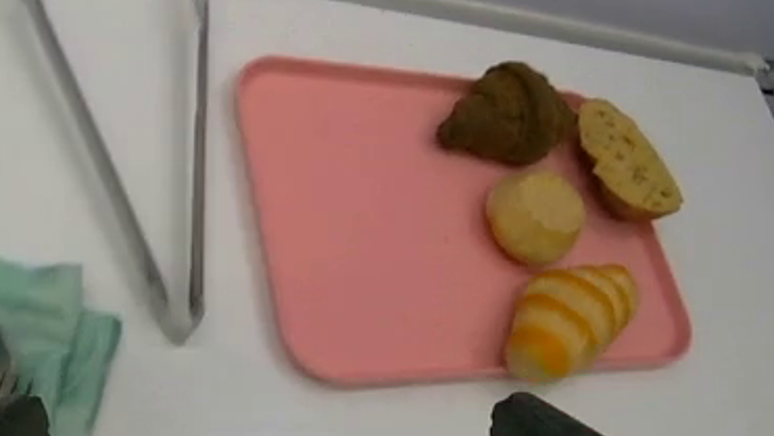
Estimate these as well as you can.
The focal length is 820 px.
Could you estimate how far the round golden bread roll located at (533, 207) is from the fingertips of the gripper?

~39.6 centimetres

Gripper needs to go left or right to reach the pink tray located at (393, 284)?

Right

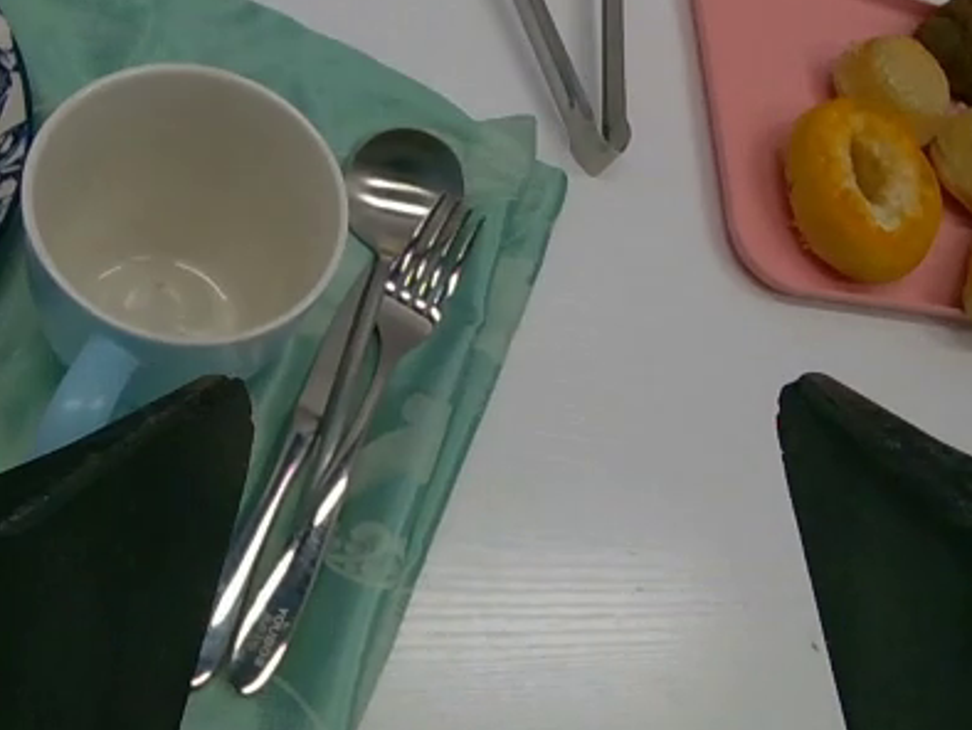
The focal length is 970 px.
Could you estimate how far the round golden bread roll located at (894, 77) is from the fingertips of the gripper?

~42.8 centimetres

